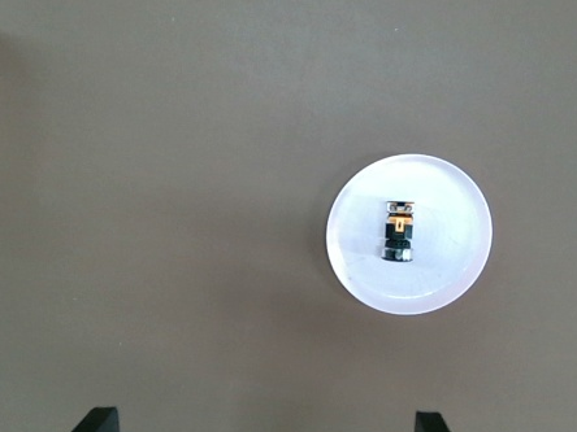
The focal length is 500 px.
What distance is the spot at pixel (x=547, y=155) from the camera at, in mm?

That's 552 millimetres.

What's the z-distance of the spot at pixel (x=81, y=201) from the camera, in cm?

60.1 centimetres.

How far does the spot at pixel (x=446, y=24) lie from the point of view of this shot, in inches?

It's roughly 21.2 inches from the lens.

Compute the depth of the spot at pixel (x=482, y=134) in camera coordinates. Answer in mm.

554 millimetres.

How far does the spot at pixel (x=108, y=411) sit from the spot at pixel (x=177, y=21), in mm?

About 498 millimetres apart.

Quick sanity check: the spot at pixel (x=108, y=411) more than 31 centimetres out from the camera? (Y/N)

N

